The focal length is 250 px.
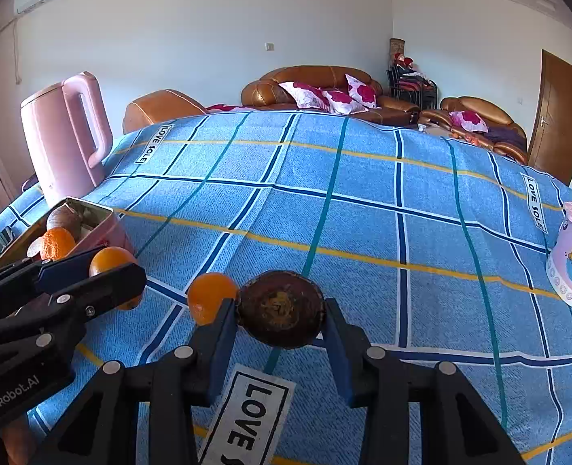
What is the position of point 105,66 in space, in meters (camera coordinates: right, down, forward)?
(-1.491, -1.422, 1.306)

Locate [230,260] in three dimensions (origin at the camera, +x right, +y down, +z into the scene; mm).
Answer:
(-44, 22, 194)

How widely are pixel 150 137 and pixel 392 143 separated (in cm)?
40.1

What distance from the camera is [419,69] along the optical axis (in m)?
2.92

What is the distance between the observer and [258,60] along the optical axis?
2.15 metres

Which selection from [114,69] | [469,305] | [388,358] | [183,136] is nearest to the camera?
[388,358]

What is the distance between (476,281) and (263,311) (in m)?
0.18

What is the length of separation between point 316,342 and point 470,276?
0.15m

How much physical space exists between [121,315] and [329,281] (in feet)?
0.53

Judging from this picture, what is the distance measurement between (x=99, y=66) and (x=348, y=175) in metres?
2.32

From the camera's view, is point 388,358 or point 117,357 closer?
point 388,358

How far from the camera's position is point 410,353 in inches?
5.05

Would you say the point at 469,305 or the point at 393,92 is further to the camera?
the point at 393,92

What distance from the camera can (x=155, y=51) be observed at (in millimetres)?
1517

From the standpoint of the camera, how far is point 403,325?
145 mm

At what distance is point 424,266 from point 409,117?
3.16 m

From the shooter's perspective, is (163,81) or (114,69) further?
(163,81)

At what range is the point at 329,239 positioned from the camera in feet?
0.70

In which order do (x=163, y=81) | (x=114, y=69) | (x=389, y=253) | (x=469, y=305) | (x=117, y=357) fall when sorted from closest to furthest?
1. (x=117, y=357)
2. (x=469, y=305)
3. (x=389, y=253)
4. (x=114, y=69)
5. (x=163, y=81)

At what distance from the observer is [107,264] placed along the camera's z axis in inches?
4.32

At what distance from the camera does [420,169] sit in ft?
0.88

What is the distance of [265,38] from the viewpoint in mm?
2042

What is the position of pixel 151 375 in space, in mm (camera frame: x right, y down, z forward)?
(-44, 47, 63)
